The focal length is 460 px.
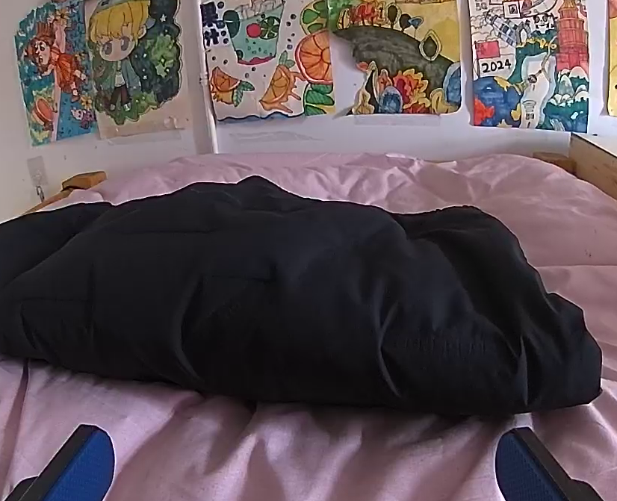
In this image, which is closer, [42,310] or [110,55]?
[42,310]

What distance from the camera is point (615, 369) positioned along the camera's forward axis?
0.269 meters

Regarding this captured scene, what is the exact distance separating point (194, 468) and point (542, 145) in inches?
34.70

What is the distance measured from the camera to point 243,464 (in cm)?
20.9

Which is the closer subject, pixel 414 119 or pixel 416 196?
pixel 416 196

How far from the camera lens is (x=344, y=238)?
0.255 meters

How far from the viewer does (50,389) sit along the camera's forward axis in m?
0.255

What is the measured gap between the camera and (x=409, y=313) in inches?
7.97

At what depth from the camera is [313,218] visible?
10.66 inches

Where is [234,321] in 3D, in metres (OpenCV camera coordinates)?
(-0.036, 0.035, 0.219)

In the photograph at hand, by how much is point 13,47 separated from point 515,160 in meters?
1.173

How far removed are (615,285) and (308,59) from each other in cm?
68.8

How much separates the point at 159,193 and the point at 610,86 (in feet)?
2.965

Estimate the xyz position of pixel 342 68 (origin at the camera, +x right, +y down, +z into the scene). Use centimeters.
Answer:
(6.6, -35.9, 84.1)

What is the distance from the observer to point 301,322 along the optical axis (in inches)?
8.19

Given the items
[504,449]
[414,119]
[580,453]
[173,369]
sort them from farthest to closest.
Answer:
1. [414,119]
2. [173,369]
3. [580,453]
4. [504,449]

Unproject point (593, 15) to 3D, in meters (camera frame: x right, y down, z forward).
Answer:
(0.565, -0.488, 0.692)

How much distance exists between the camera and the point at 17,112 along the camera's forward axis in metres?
0.973

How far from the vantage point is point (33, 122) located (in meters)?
0.977

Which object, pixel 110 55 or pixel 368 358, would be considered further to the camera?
pixel 110 55

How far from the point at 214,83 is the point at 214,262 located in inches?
29.41

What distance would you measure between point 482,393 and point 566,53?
0.840m

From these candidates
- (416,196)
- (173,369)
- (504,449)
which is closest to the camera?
(504,449)
